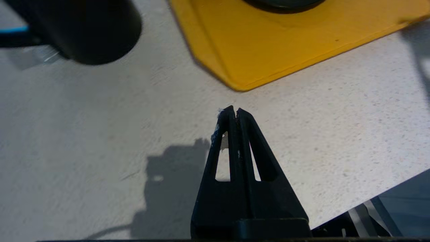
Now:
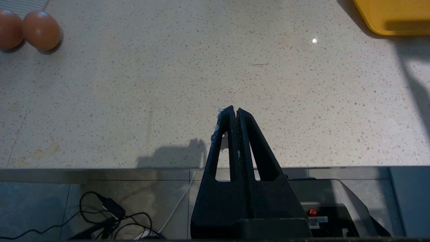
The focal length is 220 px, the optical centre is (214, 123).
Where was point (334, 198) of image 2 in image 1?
hidden
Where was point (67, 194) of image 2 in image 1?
out of view
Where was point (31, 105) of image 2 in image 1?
out of view
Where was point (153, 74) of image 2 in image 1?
[14, 229]
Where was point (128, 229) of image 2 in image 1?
out of view
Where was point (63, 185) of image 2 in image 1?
out of view
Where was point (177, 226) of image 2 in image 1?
out of view
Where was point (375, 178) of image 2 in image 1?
hidden
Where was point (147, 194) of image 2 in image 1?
out of view
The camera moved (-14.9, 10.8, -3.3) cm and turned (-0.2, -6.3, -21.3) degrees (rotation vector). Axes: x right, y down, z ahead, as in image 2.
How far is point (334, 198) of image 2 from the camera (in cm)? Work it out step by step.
Match in image 1: hidden, so can't triangulate
Depth ≈ 82.0 cm
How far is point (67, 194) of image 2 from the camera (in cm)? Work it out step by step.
Match in image 1: out of view, so can't triangulate
Depth ≈ 110.8 cm
